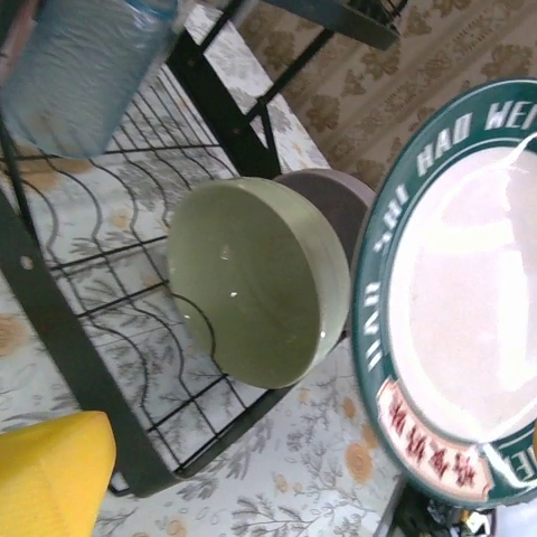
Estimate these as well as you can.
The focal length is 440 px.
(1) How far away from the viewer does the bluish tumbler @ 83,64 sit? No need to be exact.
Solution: I'd estimate 29 cm.
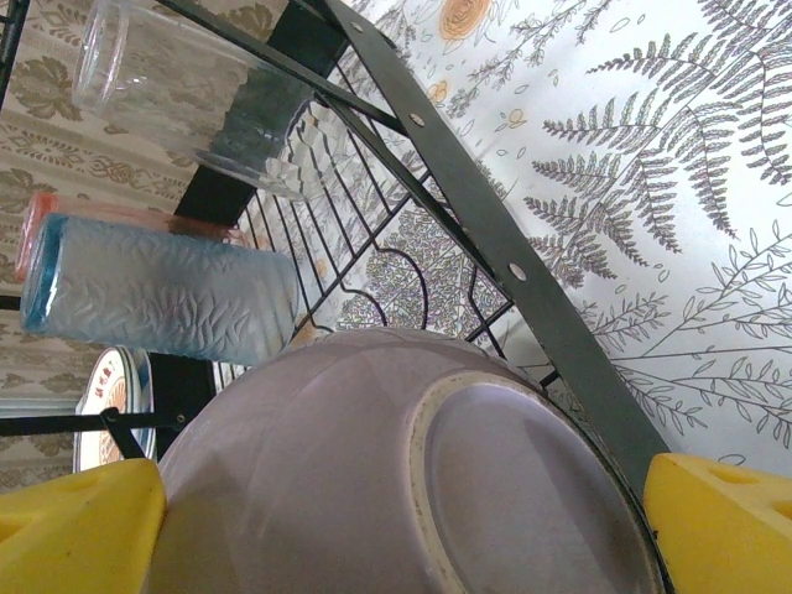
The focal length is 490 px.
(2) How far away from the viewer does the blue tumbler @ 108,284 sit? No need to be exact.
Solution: I'd estimate 25 cm.
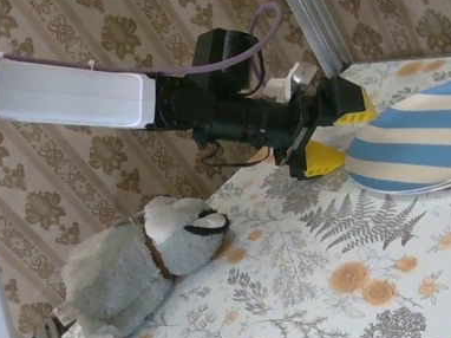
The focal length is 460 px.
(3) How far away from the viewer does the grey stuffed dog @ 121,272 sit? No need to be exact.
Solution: I'd estimate 60 cm.
